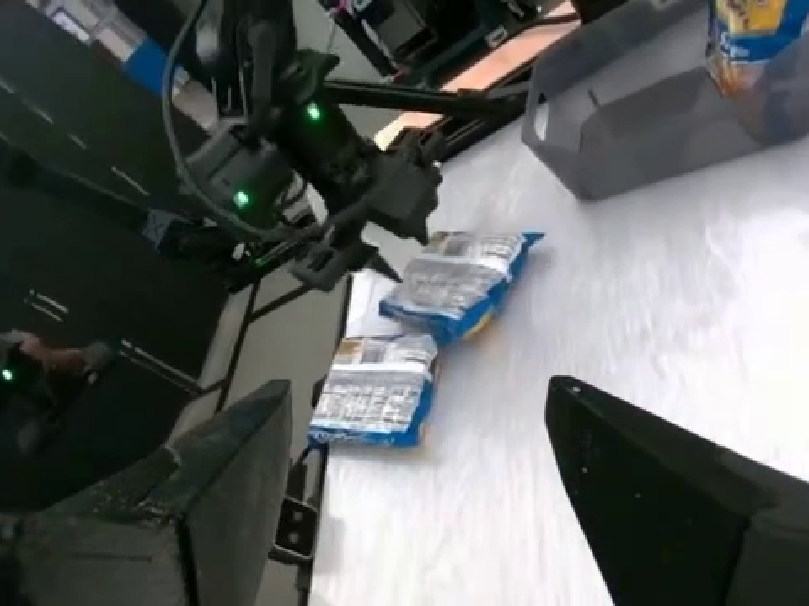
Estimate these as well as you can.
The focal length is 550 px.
The approach-axis offset between the TCP and the blue packet near (466, 270) is 356 millimetres.
The approach-axis offset between the TCP and the blue-and-yellow Maruchan packet near (757, 26) is 274 millimetres.
The up/down move of the end effector in its own frame that lines it up with the blue-and-yellow Maruchan packet near (757, 26) is 101 millimetres up.
